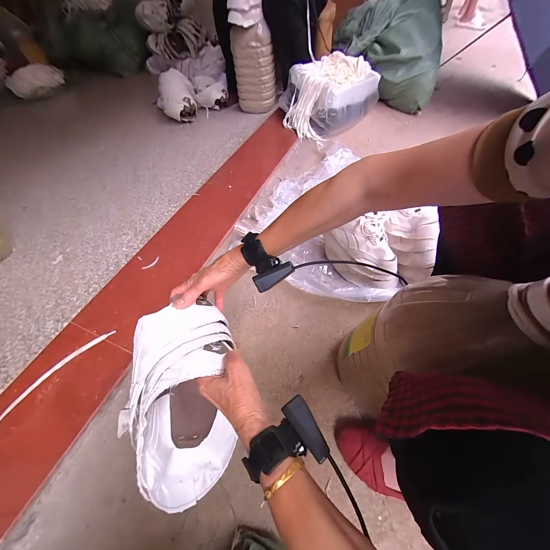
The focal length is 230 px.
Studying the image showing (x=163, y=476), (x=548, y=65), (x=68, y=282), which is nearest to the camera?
(x=163, y=476)

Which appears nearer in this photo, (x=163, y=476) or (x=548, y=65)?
(x=163, y=476)

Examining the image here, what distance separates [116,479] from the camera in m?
0.415

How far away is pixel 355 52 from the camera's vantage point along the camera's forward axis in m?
1.084

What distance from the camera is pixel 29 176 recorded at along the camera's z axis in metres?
0.968

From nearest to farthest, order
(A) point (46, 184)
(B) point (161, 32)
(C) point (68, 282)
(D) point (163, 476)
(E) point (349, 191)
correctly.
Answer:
(E) point (349, 191) < (D) point (163, 476) < (C) point (68, 282) < (A) point (46, 184) < (B) point (161, 32)

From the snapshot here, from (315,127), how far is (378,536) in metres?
1.243

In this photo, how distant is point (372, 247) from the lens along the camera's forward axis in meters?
0.592

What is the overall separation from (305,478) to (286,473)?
0.070 ft

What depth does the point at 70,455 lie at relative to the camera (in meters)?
0.420

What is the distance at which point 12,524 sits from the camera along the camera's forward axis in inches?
14.36

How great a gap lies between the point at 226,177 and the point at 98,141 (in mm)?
725

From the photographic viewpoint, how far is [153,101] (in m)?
1.285

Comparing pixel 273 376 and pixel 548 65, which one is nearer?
pixel 273 376

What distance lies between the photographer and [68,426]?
1.444 feet

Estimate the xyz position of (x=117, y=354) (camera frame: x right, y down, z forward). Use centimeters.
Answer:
(-34.4, 17.5, 50.7)

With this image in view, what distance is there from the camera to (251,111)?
1118 mm

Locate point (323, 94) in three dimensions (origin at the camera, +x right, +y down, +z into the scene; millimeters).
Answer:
(188, -700, 896)

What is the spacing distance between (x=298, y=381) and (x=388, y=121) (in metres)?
1.278

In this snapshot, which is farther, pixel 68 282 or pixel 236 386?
pixel 68 282

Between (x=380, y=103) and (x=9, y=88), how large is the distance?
7.016ft

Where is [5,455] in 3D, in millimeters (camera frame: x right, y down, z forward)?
(-485, 325, 416)

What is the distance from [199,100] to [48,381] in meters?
1.289
